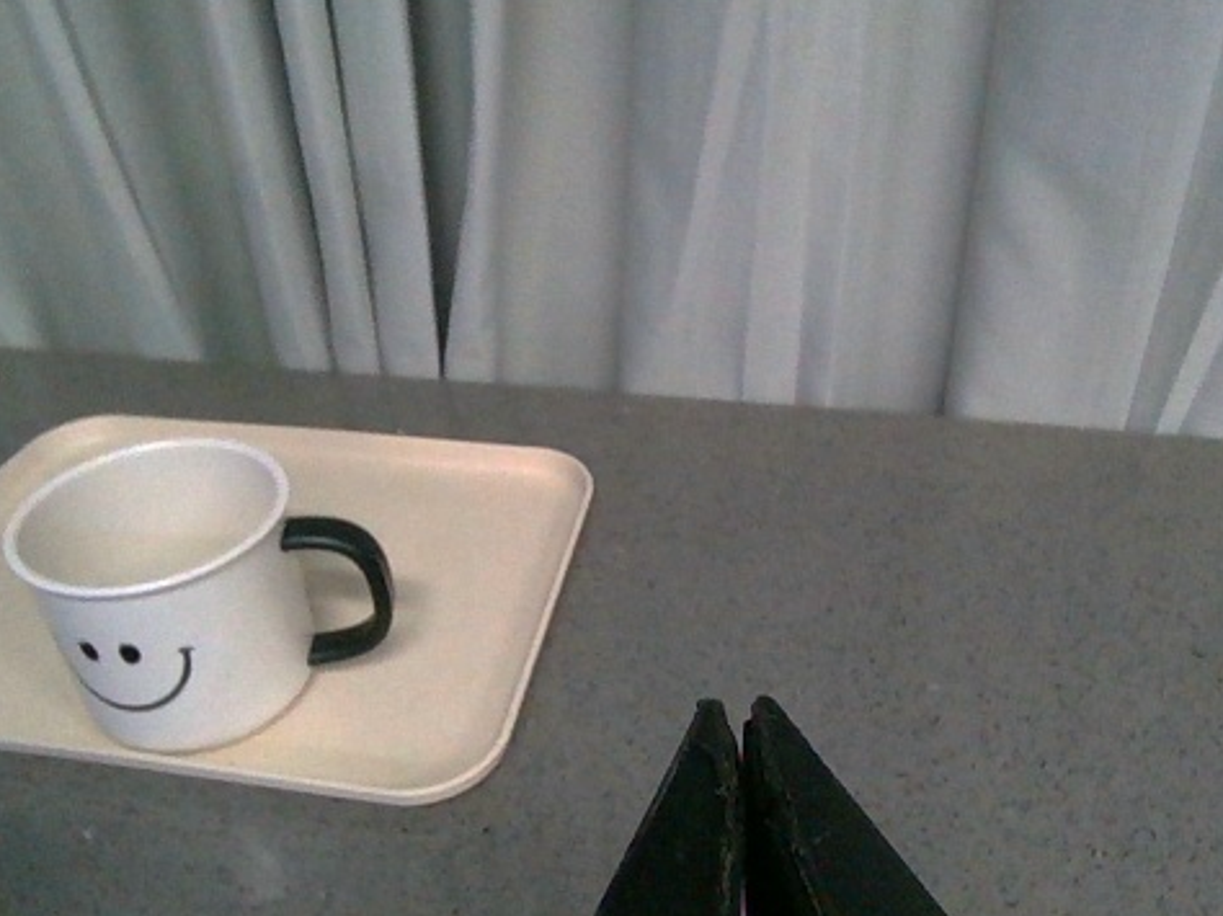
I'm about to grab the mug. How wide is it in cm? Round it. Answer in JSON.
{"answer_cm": 10}
